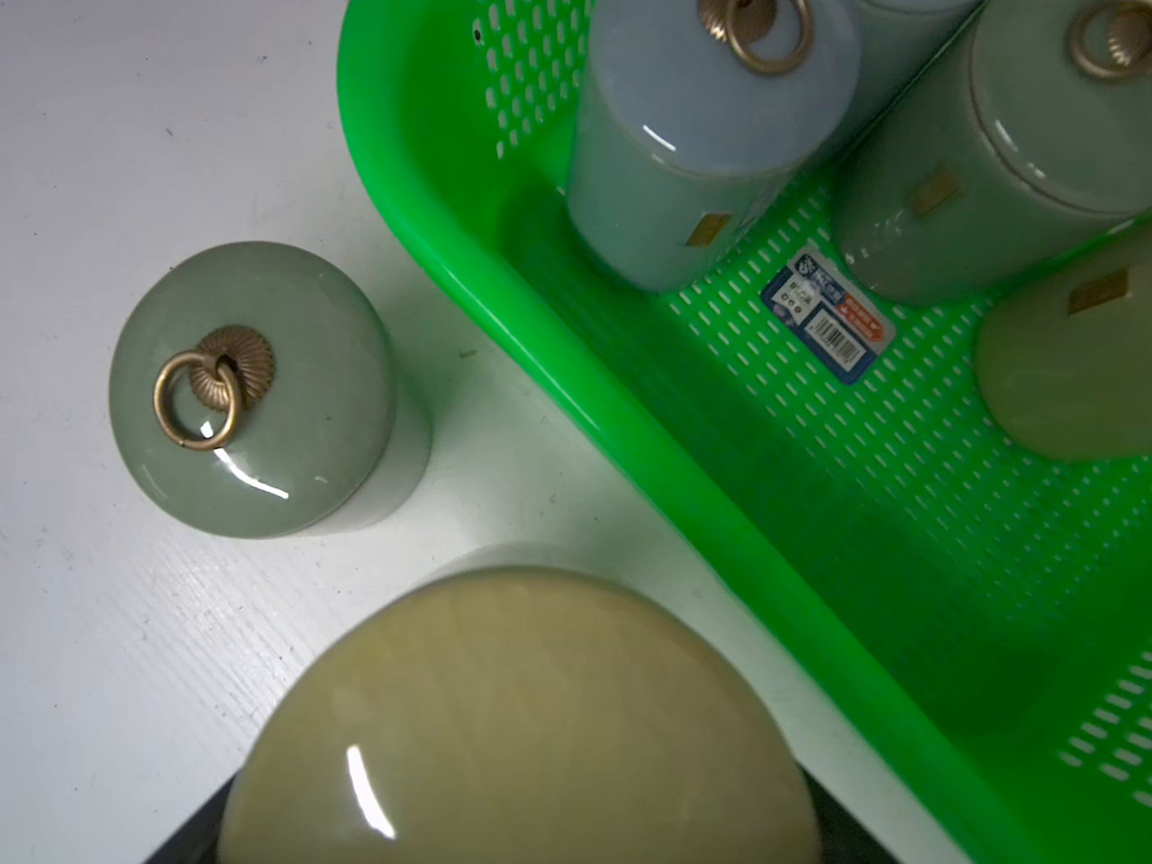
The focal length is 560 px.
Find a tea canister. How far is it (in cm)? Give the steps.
Location: (268, 418)
Endpoints: (188, 259), (319, 531)
Size in pixels = sqrt((319 - 188)**2 + (531 - 259)**2) = 302 px
Physical size ~ 8.0 cm
Depth = focal length * physical size / size in pixels = 560 * 8.0 / 302 = 14.8 cm
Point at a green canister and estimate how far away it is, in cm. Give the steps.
Location: (1068, 115)
Endpoints: (976, 20), (1084, 240)
Size in pixels = sqrt((1084 - 976)**2 + (240 - 20)**2) = 245 px
Physical size ~ 7.2 cm
Depth = focal length * physical size / size in pixels = 560 * 7.2 / 245 = 16.5 cm
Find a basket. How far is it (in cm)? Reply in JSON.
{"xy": [1045, 622], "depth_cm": 23.8}
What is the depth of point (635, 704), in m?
0.07
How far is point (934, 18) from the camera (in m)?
0.17
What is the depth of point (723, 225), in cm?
18.6
